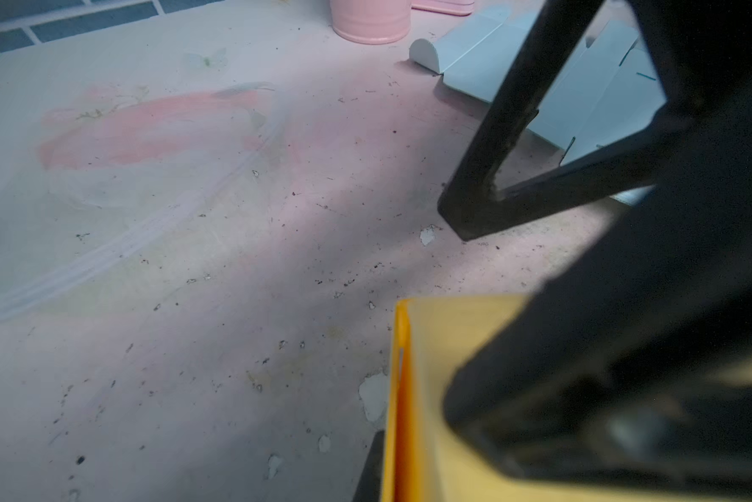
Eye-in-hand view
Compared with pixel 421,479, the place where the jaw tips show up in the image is higher.
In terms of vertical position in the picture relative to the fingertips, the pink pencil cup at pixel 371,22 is further up.
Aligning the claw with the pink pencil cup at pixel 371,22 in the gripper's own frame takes 2.1cm left and 17.8cm up.
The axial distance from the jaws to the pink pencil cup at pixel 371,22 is 32.0cm.
